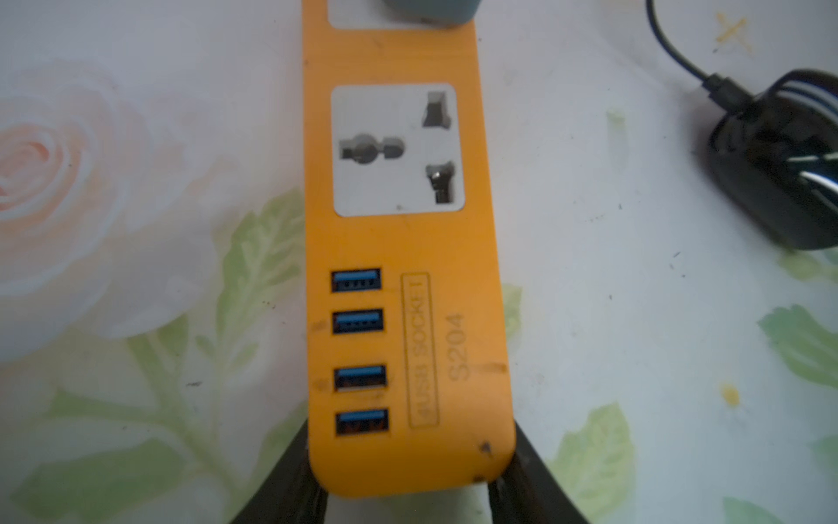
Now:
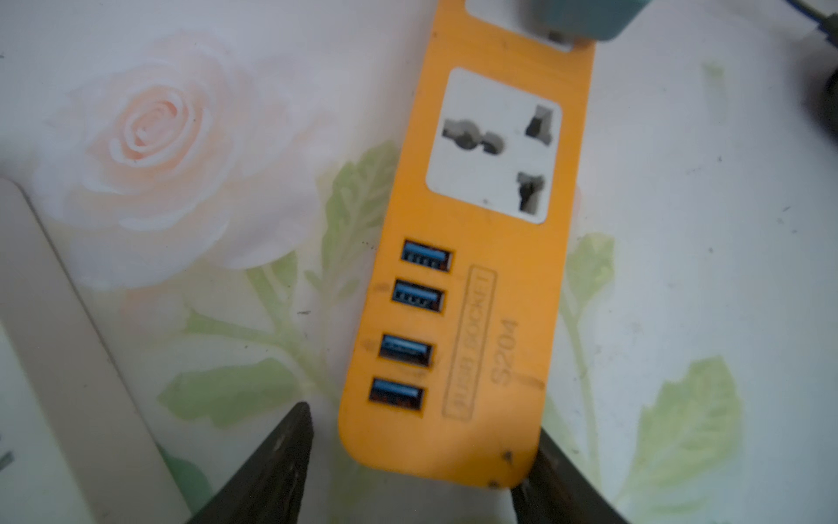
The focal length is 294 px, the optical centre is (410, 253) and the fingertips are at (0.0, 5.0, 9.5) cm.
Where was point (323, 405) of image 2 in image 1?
[215, 487]
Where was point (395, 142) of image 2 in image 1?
[298, 187]
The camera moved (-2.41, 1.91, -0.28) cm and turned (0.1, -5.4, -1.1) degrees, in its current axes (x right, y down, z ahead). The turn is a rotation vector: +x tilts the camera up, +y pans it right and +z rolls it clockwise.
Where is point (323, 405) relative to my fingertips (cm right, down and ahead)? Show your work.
Match in image 1: (215, 487)
Lens distortion: small
Without the rotation = (215, 487) rotated by (-0.1, 5.4, 1.1) degrees = (248, 471)
Disparity in x = 248 - 323 = -75 px
Pixels from centre = 248 - 410 = -162 px
Depth = (focal length * move right - pixels from centre * move ahead) / disparity = (294 * (-2.41) - (-162) * (-0.28)) / (-75) = (-708.54 - 45.36) / (-75) = -753.9 / (-75) = 10.1 cm
Right of the camera ~ -3.0 cm
Down from the camera ~ 4.9 cm
From the fingertips = (right, down, depth) - fingertips = (-3.0, 4.9, 10.1) - (0.0, 5.0, 9.5) = (-3.0, -0.1, 0.6) cm
Is that point where the fingertips would close? maybe
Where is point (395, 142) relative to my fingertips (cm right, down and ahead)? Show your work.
Match in image 1: (298, 187)
Lens distortion: small
Without the rotation = (298, 187) rotated by (-0.1, 5.4, 1.1) degrees = (330, 188)
Disparity in x = 330 - 395 = -65 px
Pixels from centre = 330 - 410 = -80 px
Depth = (focal length * move right - pixels from centre * move ahead) / disparity = (294 * (-2.41) - (-80) * (-0.28)) / (-65) = (-708.54 - 22.4) / (-65) = -730.94 / (-65) = 11.2 cm
Right of the camera ~ -0.6 cm
Down from the camera ~ -4.0 cm
From the fingertips = (right, down, depth) - fingertips = (-0.6, -4.0, 11.2) - (0.0, 5.0, 9.5) = (-0.6, -9.0, 1.7) cm
Is that point where the fingertips would close? no
